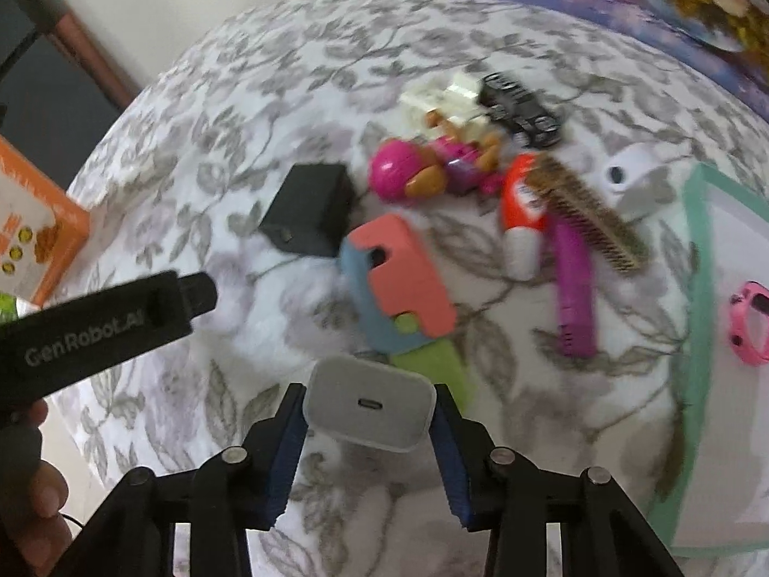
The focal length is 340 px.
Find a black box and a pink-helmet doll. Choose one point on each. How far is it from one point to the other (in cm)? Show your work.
Black box: at (310, 219), depth: about 17.3 cm
Pink-helmet doll: at (424, 170), depth: about 16.4 cm
Offset in the image plane: about 6.4 cm
Depth offset = 17.3 - 16.4 = 0.9 cm
Distance = sqrt(offset in the image plane^2 + depth offset^2) = sqrt(6.4^2 + 0.9^2) = 6.5 cm
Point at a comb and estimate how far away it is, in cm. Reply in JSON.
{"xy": [590, 216], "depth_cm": 13.9}
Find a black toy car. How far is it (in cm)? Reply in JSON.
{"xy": [522, 110], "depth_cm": 17.5}
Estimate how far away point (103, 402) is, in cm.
20.7
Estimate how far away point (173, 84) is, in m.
0.380
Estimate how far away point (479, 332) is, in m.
0.160
